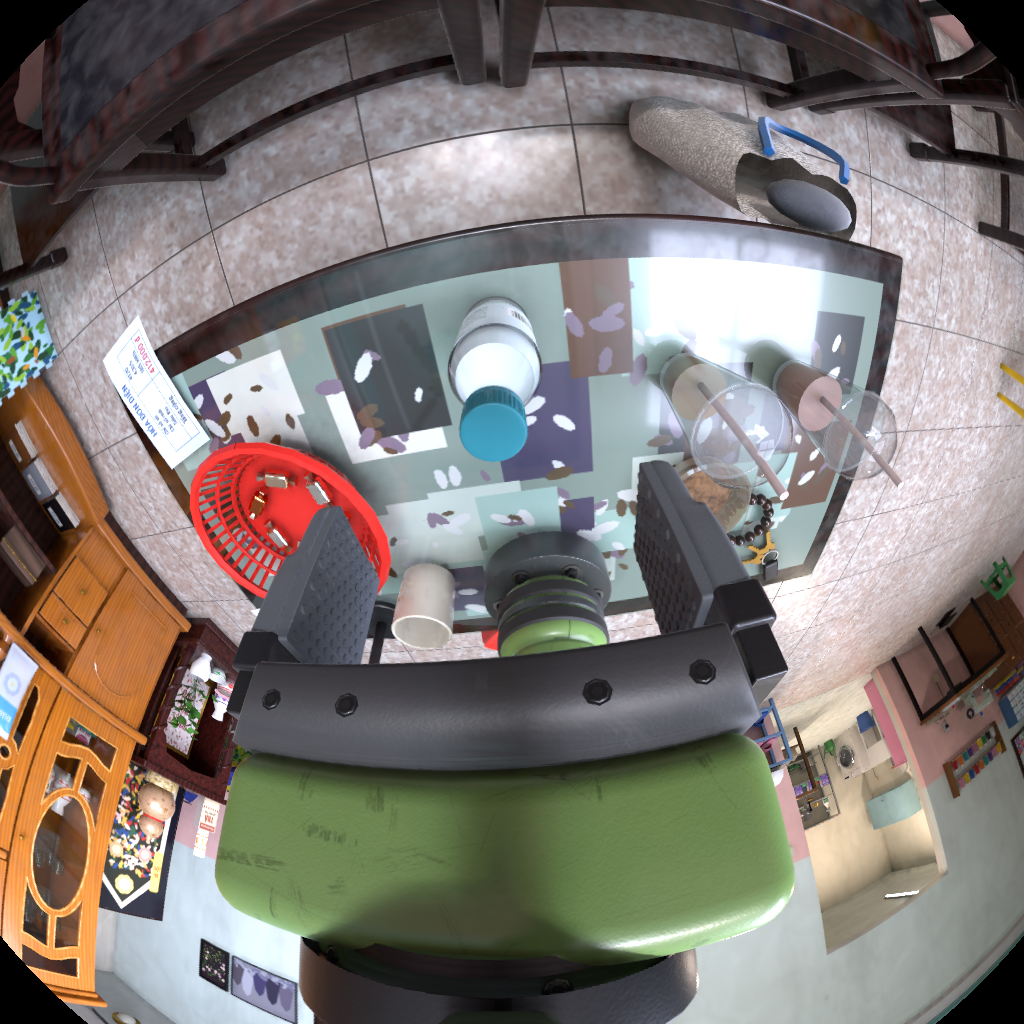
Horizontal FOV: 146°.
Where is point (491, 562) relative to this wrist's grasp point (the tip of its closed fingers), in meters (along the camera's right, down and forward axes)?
(-0.022, 0.063, 0.407)

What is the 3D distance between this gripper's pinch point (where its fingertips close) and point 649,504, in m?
0.051

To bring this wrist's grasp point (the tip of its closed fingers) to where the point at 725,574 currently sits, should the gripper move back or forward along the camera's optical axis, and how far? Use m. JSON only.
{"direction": "back", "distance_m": 0.053}

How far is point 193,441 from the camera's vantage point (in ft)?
1.335

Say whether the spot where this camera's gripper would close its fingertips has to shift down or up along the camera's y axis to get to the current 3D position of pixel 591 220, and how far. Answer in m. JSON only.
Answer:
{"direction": "up", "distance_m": 0.270}

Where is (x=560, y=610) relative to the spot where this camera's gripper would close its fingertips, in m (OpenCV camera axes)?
(0.061, 0.106, 0.312)

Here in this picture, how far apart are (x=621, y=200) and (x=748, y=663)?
86.3cm

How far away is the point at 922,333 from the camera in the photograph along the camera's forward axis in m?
0.691

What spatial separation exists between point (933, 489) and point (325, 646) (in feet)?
7.257

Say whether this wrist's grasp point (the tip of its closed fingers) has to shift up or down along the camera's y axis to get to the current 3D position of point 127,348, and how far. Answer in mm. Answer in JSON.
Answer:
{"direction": "up", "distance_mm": 215}

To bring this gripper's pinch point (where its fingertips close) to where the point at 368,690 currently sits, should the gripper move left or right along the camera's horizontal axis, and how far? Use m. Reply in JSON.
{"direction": "left", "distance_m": 0.019}

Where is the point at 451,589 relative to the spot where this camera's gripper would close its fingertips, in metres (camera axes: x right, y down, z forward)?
(-0.078, 0.102, 0.415)

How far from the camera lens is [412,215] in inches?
24.44

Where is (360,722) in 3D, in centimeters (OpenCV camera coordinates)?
(-2.6, 3.6, 5.8)

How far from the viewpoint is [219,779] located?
127.1 centimetres

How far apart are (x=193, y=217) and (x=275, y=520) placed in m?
0.793

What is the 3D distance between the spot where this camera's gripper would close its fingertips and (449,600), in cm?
41.9

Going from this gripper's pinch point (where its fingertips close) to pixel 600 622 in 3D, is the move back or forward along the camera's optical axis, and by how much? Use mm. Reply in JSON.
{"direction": "forward", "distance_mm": 325}

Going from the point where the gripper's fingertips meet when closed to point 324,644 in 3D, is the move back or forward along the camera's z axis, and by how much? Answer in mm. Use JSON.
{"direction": "back", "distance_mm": 32}

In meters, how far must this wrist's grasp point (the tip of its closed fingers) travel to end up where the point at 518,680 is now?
0.073
